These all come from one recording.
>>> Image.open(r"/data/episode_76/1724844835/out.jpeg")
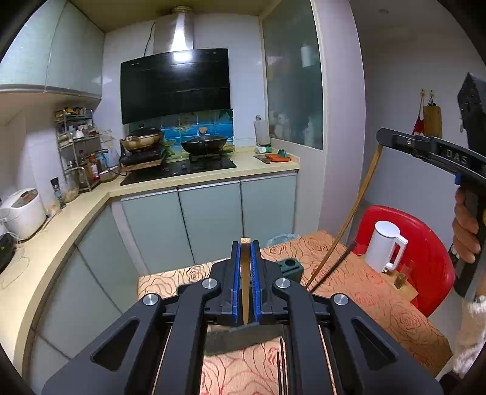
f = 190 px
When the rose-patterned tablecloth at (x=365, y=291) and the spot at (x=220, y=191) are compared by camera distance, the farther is the spot at (x=220, y=191).
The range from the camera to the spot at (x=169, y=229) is 43.3 inches.
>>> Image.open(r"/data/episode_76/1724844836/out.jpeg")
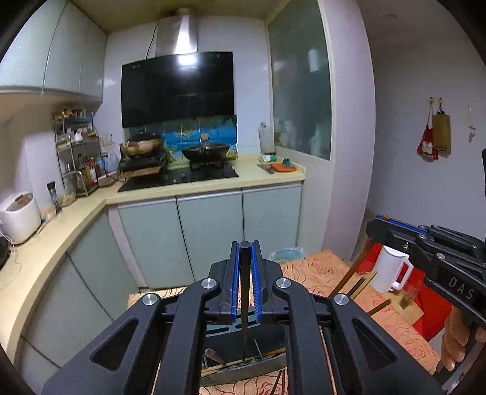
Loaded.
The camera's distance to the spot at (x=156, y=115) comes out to 45.2 inches.
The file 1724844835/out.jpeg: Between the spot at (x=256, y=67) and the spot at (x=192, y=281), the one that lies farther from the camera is the spot at (x=256, y=67).
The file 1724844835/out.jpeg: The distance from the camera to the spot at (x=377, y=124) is 64.0 inches.
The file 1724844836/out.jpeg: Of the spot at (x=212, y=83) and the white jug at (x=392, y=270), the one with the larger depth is the spot at (x=212, y=83).
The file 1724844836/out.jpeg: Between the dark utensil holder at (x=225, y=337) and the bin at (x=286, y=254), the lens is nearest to the dark utensil holder.
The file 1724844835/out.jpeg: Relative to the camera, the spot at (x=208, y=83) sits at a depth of 47.0 inches.
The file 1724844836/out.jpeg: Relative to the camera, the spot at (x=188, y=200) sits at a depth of 39.0 inches.
